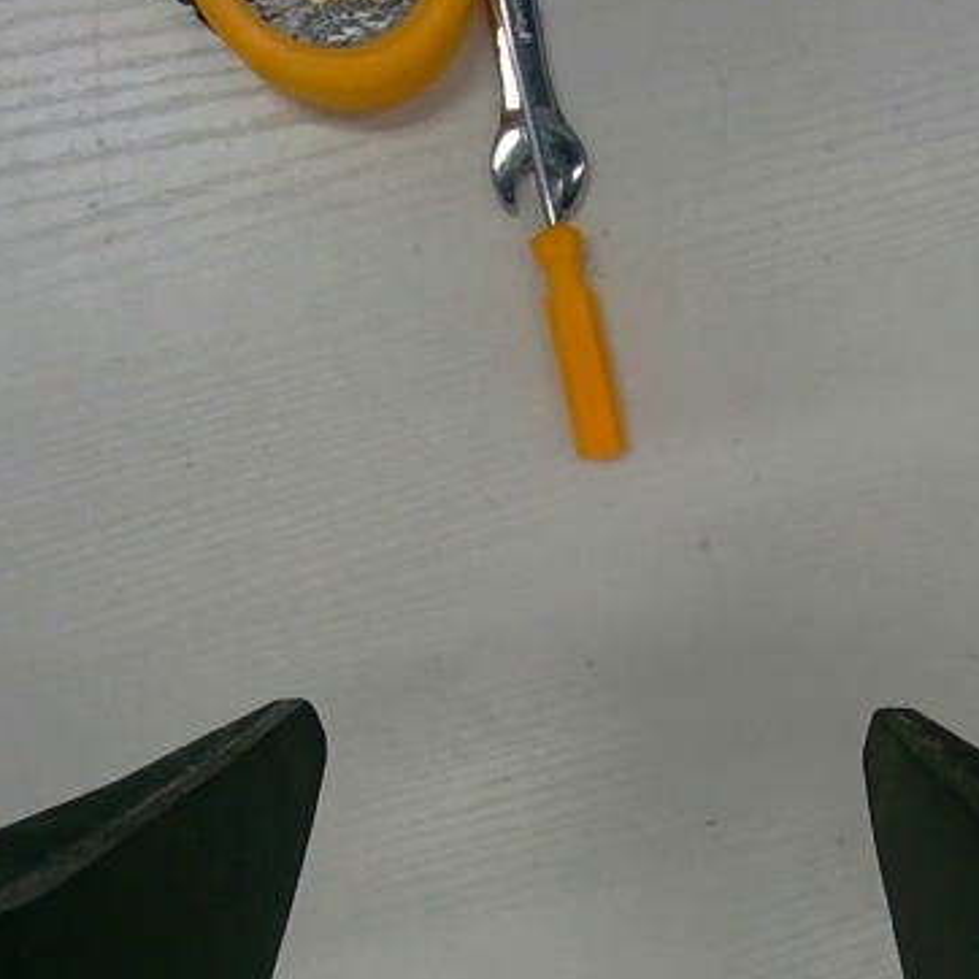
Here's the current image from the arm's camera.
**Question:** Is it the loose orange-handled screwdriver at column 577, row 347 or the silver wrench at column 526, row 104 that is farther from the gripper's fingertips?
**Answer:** silver wrench

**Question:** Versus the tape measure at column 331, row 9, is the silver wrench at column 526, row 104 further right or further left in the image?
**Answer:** right

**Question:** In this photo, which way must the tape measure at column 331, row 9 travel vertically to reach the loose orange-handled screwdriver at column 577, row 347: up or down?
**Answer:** down

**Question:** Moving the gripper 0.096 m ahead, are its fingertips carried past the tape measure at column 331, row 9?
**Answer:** no

